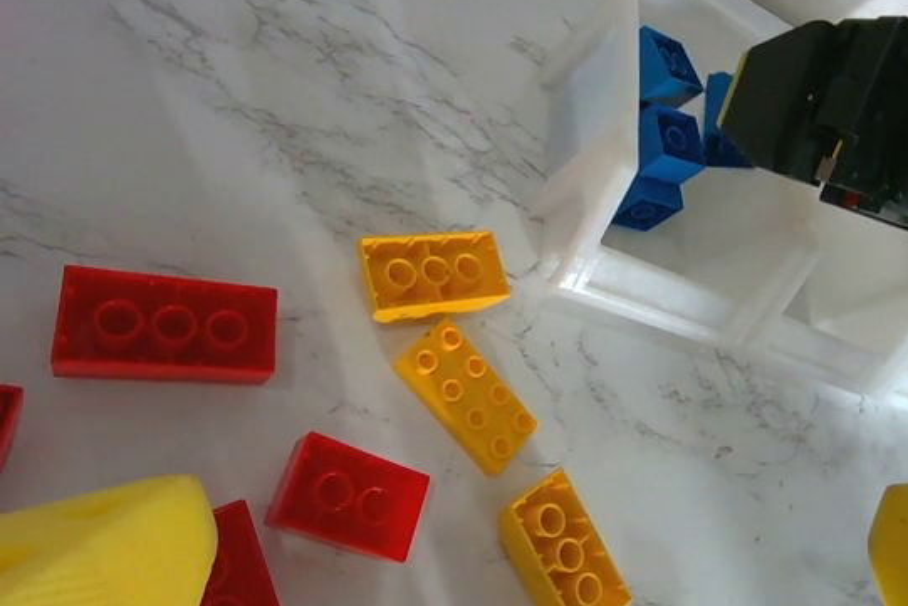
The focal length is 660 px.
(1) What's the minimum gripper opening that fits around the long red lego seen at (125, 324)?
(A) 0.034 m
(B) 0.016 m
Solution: (A) 0.034 m
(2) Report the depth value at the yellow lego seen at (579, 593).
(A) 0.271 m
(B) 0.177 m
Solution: (A) 0.271 m
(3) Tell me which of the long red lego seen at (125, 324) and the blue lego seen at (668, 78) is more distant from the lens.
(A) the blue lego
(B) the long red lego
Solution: (A) the blue lego
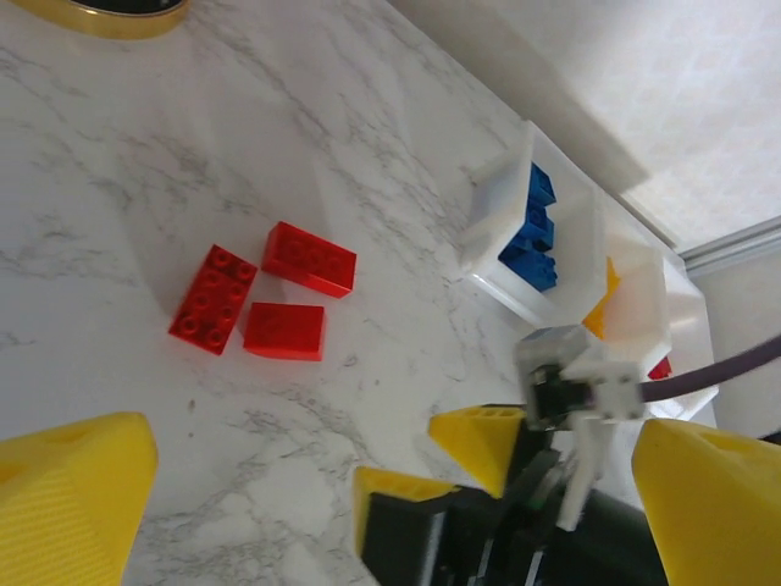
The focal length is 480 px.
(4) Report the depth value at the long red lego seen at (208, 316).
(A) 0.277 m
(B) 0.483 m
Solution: (A) 0.277 m
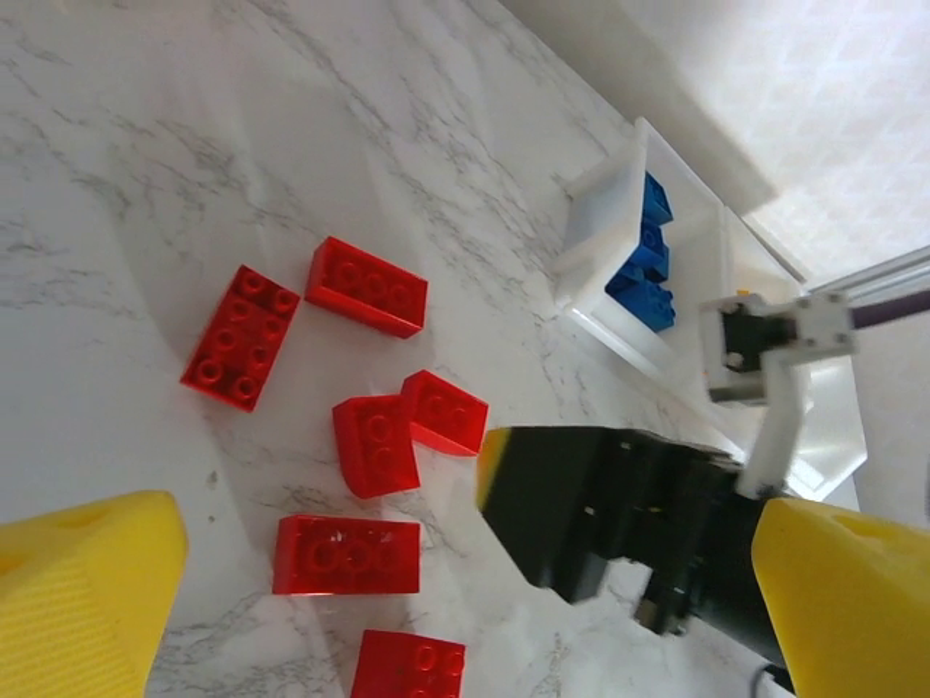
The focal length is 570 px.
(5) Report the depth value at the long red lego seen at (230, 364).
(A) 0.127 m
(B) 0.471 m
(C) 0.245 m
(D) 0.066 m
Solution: (C) 0.245 m
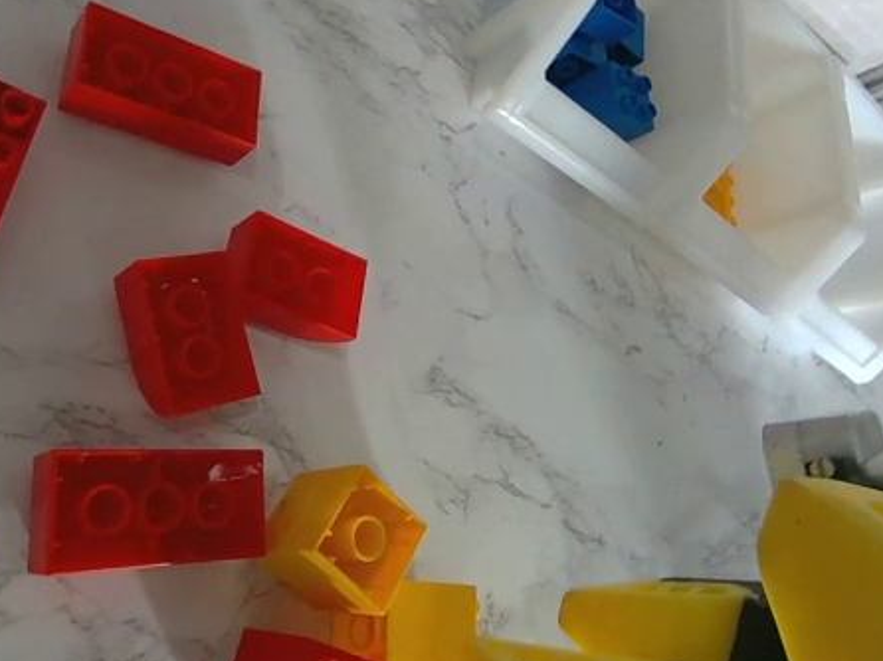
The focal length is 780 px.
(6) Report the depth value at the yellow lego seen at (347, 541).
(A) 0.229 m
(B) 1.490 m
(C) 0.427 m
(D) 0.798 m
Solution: (A) 0.229 m
